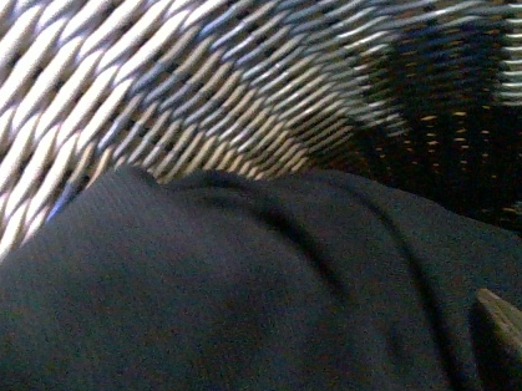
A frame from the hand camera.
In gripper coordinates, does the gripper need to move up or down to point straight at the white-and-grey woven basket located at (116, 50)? up
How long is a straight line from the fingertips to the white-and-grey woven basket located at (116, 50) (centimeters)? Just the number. 12.5
